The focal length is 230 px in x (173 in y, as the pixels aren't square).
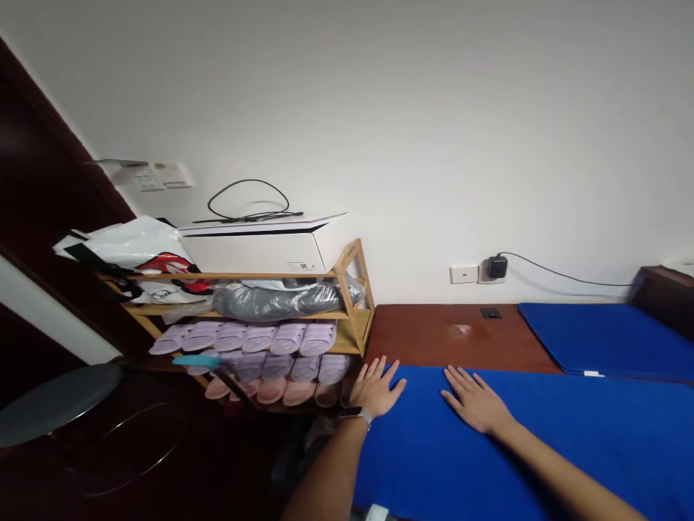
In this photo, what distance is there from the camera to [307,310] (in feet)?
1.941

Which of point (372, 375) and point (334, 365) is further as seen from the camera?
point (334, 365)

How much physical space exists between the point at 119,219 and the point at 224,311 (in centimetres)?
61.4

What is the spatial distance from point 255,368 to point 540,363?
87.5cm

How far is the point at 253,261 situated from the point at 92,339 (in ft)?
5.519

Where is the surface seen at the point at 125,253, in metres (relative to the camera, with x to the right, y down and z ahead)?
(-0.511, -0.023, 0.618)

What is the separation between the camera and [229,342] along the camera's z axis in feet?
2.684

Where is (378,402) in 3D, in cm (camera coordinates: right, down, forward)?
(6.8, 39.2, 48.5)

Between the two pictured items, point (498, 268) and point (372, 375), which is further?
point (498, 268)

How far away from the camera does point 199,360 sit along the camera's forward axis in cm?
63.3

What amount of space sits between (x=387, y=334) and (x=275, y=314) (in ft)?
1.130

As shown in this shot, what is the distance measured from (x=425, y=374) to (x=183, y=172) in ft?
3.168

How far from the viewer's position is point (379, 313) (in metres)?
0.823

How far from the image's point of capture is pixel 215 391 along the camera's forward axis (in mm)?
1033

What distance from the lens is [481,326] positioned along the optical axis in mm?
682

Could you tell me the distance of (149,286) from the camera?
2.510 feet

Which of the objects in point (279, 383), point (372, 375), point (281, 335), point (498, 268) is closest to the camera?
point (372, 375)

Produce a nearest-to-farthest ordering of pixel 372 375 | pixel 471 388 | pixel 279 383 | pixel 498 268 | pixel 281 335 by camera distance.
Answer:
pixel 471 388 → pixel 372 375 → pixel 498 268 → pixel 281 335 → pixel 279 383

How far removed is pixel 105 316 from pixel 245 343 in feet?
4.191

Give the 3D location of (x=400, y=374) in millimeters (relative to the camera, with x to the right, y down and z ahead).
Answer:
(134, 367, 558)

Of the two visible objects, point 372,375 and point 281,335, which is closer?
point 372,375

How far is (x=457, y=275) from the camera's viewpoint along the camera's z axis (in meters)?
0.714

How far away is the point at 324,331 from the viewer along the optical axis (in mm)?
734
